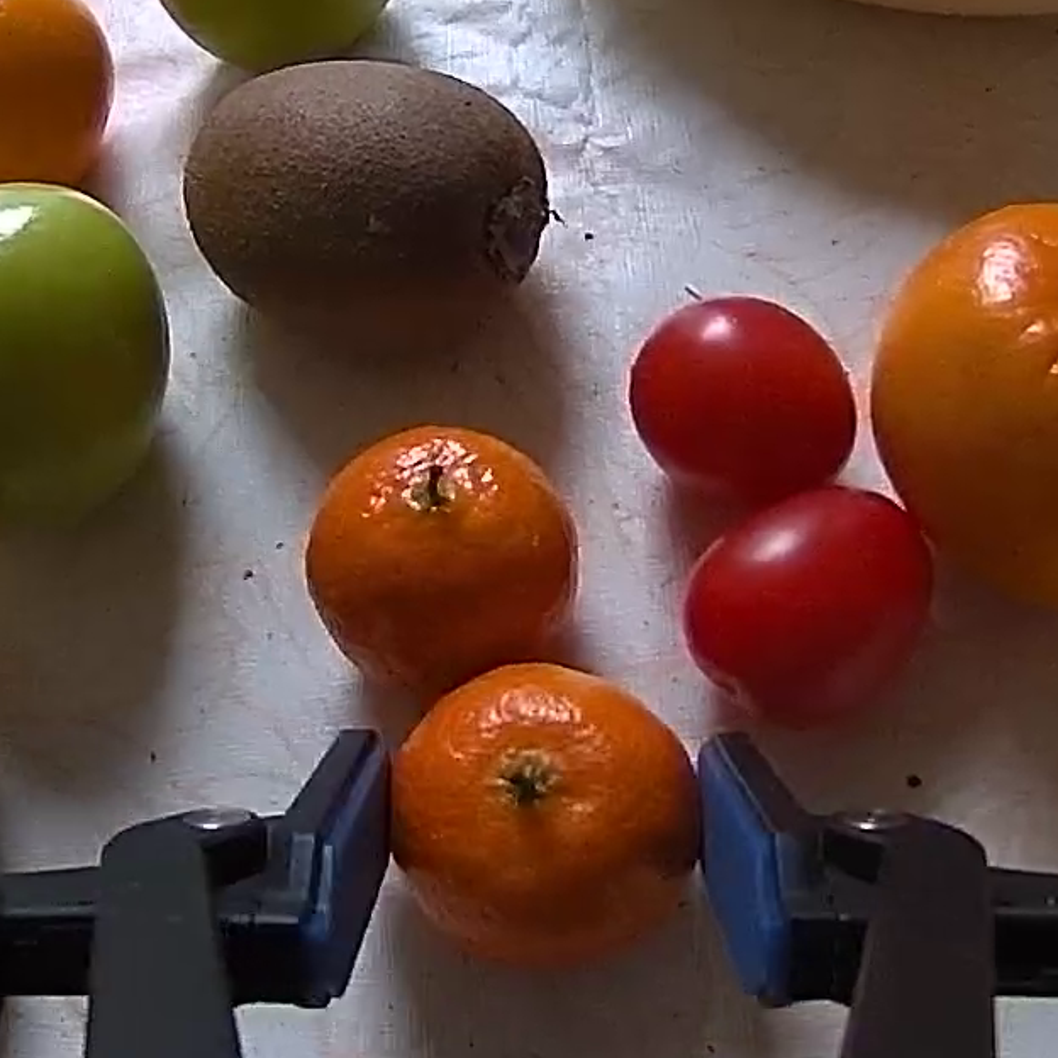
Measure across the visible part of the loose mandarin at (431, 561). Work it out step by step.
True span: about 3.7 cm
Edge pixels: (314, 605), (569, 511)
Span in pixels = sqrt((569 - 314)^2 + (605 - 511)^2) = 272 px
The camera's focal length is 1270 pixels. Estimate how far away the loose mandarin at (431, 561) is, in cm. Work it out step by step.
Distance = focal length * true span / span in pixels = 1270 * 3.7 / 272 = 17.3 cm
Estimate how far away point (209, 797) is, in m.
0.178
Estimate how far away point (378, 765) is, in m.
0.130
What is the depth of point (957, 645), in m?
0.175
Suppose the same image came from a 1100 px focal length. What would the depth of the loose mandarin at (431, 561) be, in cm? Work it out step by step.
Distance = focal length * true span / span in pixels = 1100 * 3.7 / 272 = 15.0 cm
